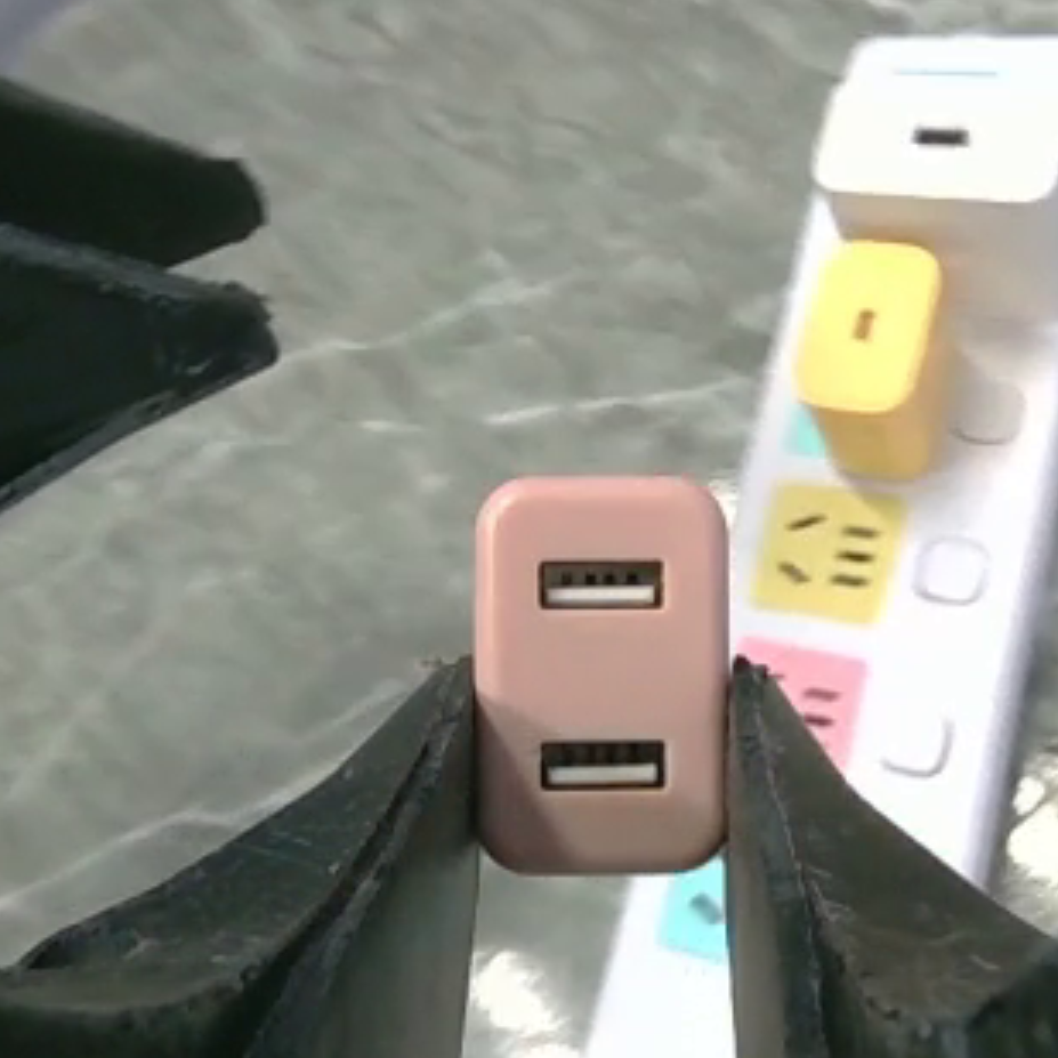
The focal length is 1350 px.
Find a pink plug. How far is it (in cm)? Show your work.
Position in the image: (604, 672)
Endpoints: (600, 477), (600, 874)
Apparent size = 874 - 477 = 397 px
Physical size ≈ 3.9 cm
Distance from the camera = focal length * physical size / apparent size = 1350 * 3.9 / 397 = 13.3 cm
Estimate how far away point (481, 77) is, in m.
0.473
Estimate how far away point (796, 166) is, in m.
0.415
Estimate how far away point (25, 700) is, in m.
0.441
